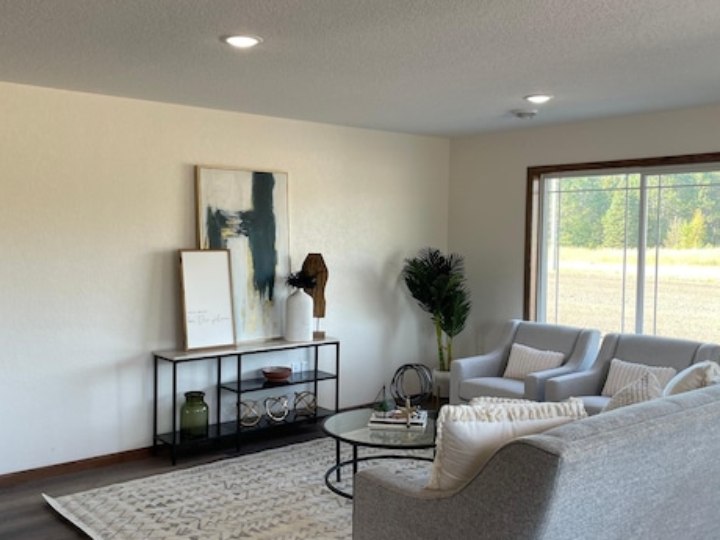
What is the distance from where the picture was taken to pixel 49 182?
172 inches

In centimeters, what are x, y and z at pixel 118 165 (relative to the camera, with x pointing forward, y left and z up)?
(464, 152, 66)

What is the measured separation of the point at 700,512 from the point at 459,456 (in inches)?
44.8

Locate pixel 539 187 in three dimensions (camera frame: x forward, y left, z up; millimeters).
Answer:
(6005, -1445, 670)

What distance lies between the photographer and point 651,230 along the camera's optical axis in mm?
5349

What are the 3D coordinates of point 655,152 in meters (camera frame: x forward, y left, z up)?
(5.23, -2.07, 0.82)

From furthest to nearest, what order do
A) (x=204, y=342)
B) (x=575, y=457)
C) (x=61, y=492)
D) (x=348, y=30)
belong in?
(x=204, y=342)
(x=61, y=492)
(x=348, y=30)
(x=575, y=457)

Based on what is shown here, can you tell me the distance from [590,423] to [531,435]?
0.69 ft

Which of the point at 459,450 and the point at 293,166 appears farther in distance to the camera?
the point at 293,166

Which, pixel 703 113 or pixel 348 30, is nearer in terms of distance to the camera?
pixel 348 30

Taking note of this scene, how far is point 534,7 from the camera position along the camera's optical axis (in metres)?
2.77

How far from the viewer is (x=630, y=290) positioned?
5.51 metres

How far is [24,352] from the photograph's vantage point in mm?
4317

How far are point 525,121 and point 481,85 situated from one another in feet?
4.76

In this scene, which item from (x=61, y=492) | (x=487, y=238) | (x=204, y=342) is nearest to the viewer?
(x=61, y=492)

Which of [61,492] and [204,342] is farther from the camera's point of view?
[204,342]

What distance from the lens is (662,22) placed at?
297 cm

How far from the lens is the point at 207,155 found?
504 centimetres

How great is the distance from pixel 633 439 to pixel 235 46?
229 cm

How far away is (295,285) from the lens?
5321 mm

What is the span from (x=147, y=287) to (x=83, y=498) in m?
1.39

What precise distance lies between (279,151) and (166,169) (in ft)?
3.00

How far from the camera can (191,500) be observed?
4.03 metres
